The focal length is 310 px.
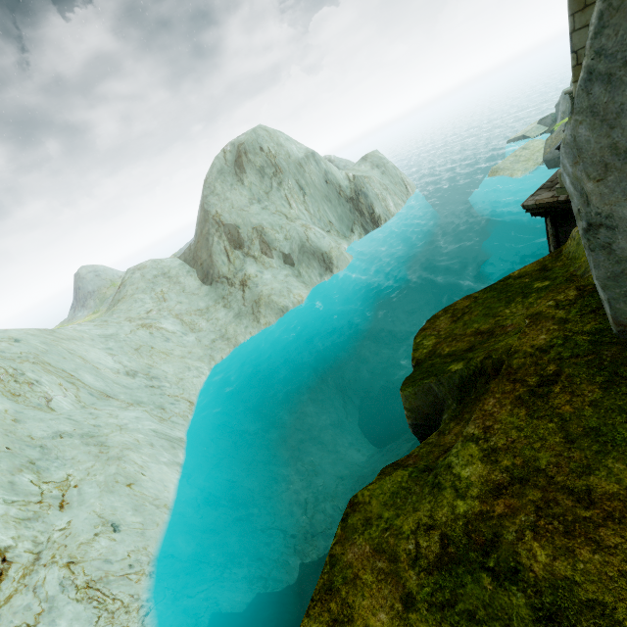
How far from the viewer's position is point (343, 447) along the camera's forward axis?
19.8m

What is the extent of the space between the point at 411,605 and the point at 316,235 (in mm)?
27091

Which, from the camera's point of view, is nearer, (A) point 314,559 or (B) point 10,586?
(B) point 10,586

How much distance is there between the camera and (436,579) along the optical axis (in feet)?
7.70

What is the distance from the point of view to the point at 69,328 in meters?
19.6

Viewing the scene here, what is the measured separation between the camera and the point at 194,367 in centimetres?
2102

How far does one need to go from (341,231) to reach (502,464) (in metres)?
31.1

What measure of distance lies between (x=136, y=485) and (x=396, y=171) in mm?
38092

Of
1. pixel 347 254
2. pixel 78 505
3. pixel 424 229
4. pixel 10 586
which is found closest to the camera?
pixel 10 586

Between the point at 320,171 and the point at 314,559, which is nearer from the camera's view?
the point at 314,559

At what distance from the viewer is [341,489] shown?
16.3 meters

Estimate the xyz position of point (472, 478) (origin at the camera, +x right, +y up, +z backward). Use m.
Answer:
(1.37, -1.42, -2.70)

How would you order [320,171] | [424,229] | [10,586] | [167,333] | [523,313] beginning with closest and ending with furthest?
[523,313] < [10,586] < [167,333] < [320,171] < [424,229]

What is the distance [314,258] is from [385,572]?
25116 mm

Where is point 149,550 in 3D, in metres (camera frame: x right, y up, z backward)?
(-5.85, -8.43, -11.17)

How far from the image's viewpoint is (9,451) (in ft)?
36.9

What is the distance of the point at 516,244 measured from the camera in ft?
83.1

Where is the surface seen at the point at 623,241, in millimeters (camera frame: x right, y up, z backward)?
(2251, 523, -2275)

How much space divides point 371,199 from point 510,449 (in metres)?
32.7

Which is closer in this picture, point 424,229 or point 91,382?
point 91,382

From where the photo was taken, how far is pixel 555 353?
9.80ft

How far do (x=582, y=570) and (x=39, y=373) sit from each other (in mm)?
18319

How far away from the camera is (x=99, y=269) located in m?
48.5
